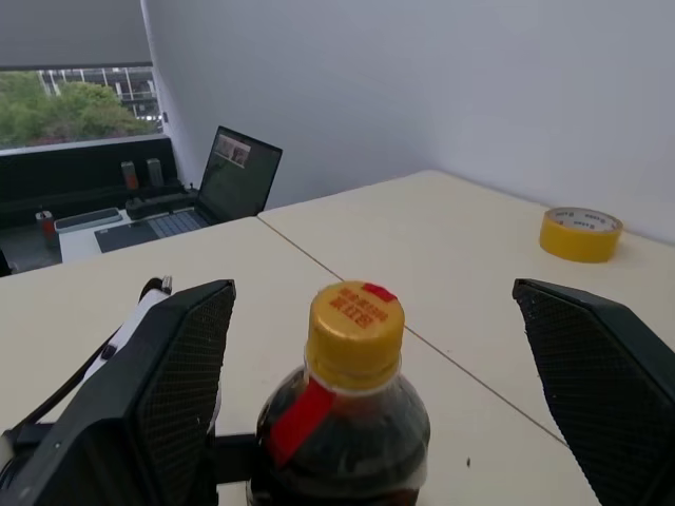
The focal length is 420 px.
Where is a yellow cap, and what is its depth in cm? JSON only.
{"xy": [352, 352], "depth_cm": 9.6}
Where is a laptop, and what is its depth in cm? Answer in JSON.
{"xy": [243, 163], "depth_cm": 82.8}
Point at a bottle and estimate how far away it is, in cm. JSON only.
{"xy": [345, 431], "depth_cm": 11.3}
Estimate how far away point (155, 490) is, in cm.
6.3
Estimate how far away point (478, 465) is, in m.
0.26
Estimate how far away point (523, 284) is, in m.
0.10
